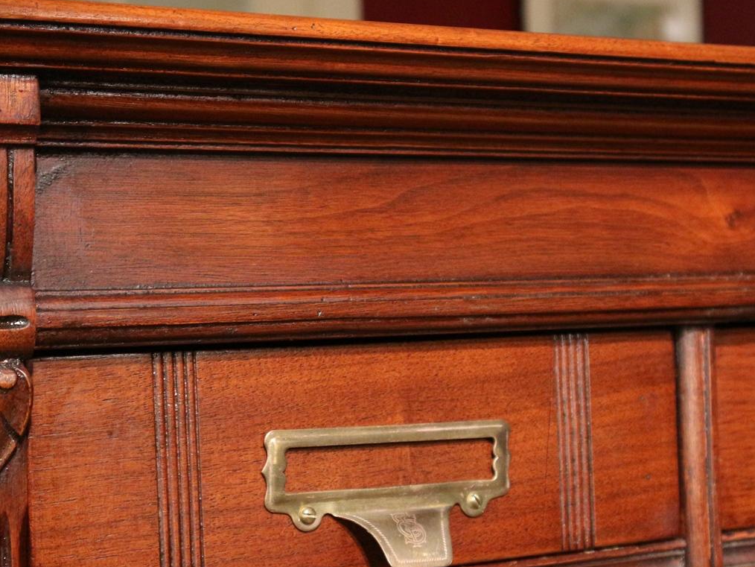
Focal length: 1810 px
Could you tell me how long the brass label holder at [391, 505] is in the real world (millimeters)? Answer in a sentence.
A ruler laid along the brass label holder at [391, 505] would read about 81 millimetres.

